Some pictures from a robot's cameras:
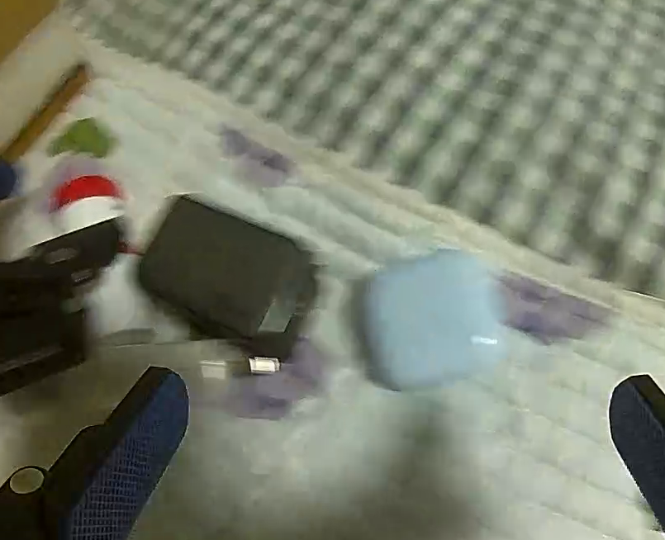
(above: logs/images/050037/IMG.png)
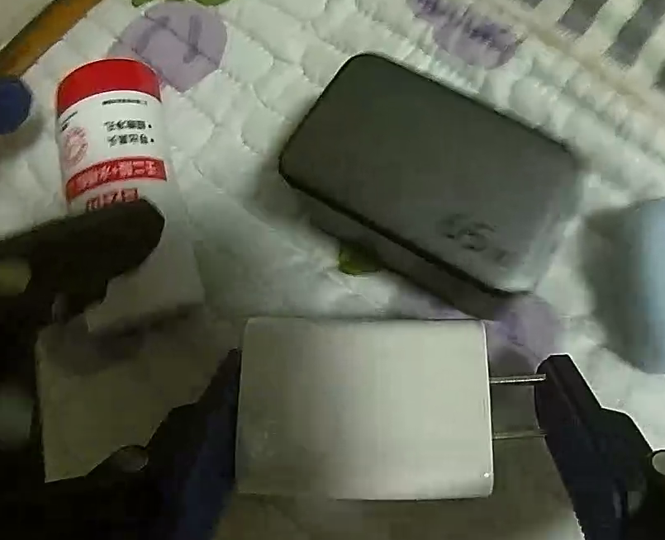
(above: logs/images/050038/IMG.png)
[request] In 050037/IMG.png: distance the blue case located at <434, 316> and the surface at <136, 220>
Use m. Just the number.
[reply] 0.143
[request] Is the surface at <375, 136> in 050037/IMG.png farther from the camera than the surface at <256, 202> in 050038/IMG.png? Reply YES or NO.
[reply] YES
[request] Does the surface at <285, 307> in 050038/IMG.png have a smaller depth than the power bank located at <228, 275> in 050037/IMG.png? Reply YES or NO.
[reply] YES
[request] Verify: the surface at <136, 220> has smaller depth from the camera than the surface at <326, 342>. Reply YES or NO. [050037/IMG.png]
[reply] NO
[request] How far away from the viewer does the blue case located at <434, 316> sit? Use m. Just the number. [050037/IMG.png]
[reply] 0.176
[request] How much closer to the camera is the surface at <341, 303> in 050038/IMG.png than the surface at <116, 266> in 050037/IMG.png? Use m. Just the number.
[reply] 0.089
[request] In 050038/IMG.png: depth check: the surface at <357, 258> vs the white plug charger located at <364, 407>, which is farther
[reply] surface at <357, 258>
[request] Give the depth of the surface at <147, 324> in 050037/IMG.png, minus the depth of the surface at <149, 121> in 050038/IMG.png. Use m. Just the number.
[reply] 0.070
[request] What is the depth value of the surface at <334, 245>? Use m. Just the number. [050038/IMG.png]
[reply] 0.137
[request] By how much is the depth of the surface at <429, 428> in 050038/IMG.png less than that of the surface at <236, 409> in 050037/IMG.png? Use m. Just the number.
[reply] 0.092
